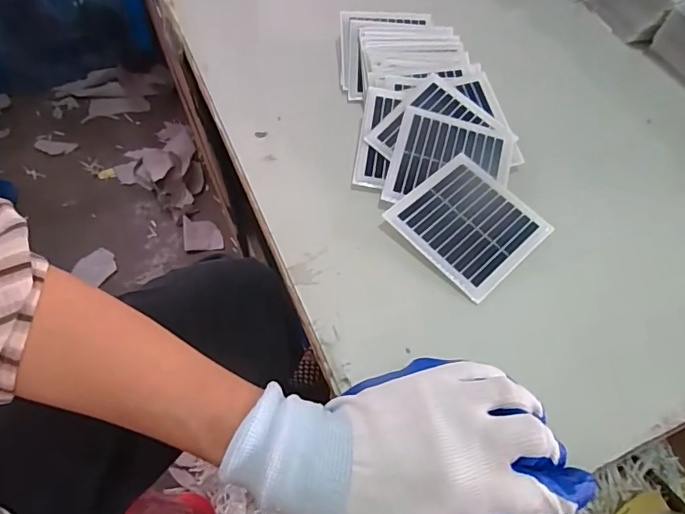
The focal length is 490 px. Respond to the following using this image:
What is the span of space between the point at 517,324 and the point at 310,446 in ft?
1.324

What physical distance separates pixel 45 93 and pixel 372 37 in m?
1.613

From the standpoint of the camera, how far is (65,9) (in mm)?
1541

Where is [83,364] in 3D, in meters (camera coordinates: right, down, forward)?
(-0.130, 0.054, 0.246)

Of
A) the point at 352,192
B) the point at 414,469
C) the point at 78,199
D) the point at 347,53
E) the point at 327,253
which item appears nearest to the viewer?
the point at 414,469

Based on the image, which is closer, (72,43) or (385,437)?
(385,437)

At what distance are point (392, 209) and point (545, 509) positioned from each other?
217mm

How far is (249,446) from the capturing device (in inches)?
9.44

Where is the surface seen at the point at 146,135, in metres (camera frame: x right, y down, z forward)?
(-0.627, -0.389, 1.565)

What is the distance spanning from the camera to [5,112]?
1541 mm

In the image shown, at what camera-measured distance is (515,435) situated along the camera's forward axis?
0.236 meters

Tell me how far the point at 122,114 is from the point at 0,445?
1.481 meters

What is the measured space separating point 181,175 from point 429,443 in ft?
4.350

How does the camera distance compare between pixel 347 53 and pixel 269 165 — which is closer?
pixel 269 165

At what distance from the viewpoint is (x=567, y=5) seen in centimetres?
64.5

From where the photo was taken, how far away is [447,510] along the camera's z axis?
0.223m

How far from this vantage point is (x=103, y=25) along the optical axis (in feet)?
5.270

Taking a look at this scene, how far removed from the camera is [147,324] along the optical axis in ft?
0.920

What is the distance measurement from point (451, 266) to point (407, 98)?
0.163m

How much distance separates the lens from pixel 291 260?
35.6 cm

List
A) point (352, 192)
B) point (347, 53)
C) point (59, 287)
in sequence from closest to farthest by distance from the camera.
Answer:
point (59, 287) → point (352, 192) → point (347, 53)

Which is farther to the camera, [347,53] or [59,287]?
[347,53]

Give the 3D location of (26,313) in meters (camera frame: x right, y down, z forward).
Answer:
(-0.163, 0.029, 0.251)
